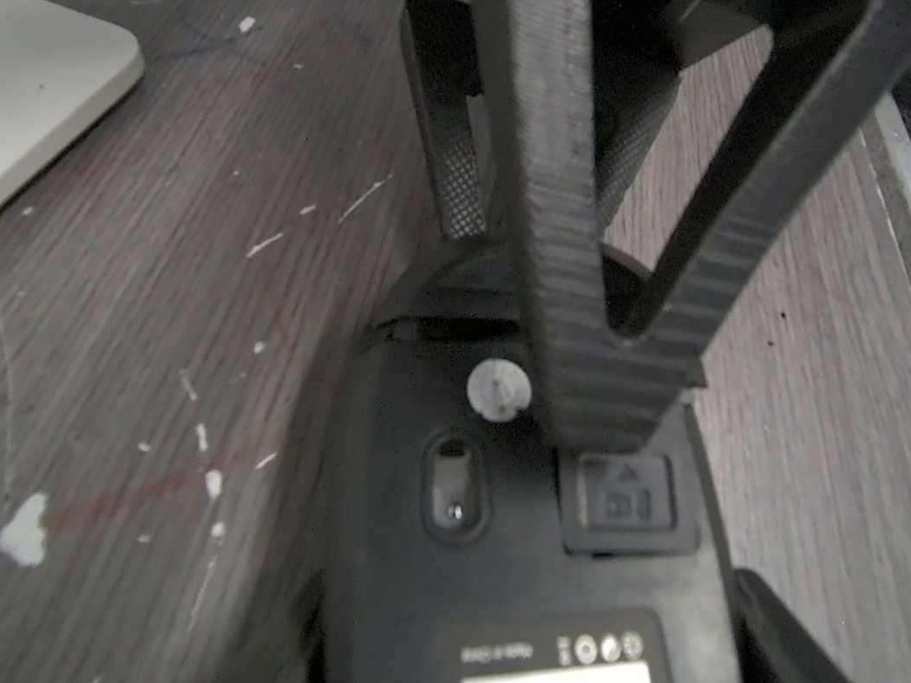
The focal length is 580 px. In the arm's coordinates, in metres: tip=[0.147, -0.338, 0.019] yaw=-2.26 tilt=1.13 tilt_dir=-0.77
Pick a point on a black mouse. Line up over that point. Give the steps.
Black mouse: at (520, 588)
Where the gripper would land: (522, 606)
Error right in the picture ≈ -0.004 m
Error up in the picture ≈ -0.002 m
Picture right, in the arm's axes = (cos(yaw), sin(yaw)) = (cos(-2.26), sin(-2.26)) = (-0.636, -0.772)
Picture up, in the arm's axes = (-sin(yaw), cos(yaw)) = (0.772, -0.636)
Move = error right * picture right + error up * picture up = -0.004 * (-0.636, -0.772) + (-0.002) * (0.772, -0.636) = (0.001, 0.004) m
Goal = tip + move = (0.147, -0.338) + (0.001, 0.004) = (0.148, -0.334) m
Length of the move = sqrt(0.001^2 + 0.004^2) = 0.004 m
Already lined up (within 0.02 m)? 0.004 < 0.02, so yes
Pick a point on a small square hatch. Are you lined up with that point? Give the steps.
Small square hatch: at (627, 502)
Where the gripper would land: (522, 606)
Error right in the picture ≈ 0.010 m
Error up in the picture ≈ 0.008 m
Picture right, in the arm's axes = (cos(yaw), sin(yaw)) = (cos(-2.26), sin(-2.26)) = (-0.636, -0.772)
Picture up, in the arm's axes = (-sin(yaw), cos(yaw)) = (0.772, -0.636)
Move = error right * picture right + error up * picture up = 0.010 * (-0.636, -0.772) + 0.008 * (0.772, -0.636) = (0.000, -0.013) m
Goal = tip + move = (0.147, -0.338) + (0.000, -0.013) = (0.147, -0.351) m
Length of the move = sqrt(0.000^2 + (-0.013)^2) = 0.013 m
Lined up (within 0.02 m)? 0.013 < 0.02, so yes
